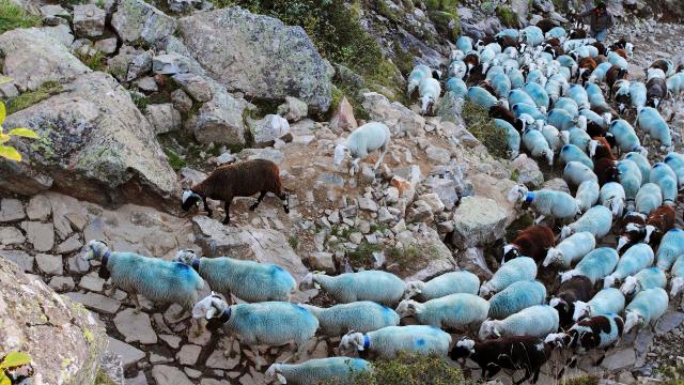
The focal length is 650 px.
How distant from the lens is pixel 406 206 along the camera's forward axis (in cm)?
912

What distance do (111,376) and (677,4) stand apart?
23.6 meters

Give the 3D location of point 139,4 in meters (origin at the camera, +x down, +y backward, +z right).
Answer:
(-2.81, -9.80, -3.03)

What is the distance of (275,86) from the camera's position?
10.2m

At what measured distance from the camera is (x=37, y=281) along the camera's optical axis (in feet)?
13.6

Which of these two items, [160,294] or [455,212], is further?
[455,212]

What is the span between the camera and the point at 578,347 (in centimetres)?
822

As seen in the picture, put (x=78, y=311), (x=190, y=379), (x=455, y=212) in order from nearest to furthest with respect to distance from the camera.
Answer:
(x=78, y=311)
(x=190, y=379)
(x=455, y=212)

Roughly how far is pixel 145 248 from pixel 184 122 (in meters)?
2.36

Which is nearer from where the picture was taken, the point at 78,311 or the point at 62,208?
the point at 78,311

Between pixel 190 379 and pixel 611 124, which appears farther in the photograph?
pixel 611 124

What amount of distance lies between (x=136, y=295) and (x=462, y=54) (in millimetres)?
10843

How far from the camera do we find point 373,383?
5852 mm

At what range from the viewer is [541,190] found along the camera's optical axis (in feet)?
35.0

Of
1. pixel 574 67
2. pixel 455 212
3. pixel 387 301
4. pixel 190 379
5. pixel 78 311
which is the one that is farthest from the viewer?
pixel 574 67

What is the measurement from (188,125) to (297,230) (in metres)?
2.24

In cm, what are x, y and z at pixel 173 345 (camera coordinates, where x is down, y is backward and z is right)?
(153, -652, -167)

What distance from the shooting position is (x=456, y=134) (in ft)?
38.7

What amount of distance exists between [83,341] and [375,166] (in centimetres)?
599

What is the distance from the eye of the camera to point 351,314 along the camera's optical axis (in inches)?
280

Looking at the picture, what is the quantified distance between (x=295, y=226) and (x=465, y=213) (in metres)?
2.64

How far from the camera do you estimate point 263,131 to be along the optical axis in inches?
372

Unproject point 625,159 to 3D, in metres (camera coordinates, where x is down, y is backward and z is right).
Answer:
(-0.62, -12.47, 5.40)
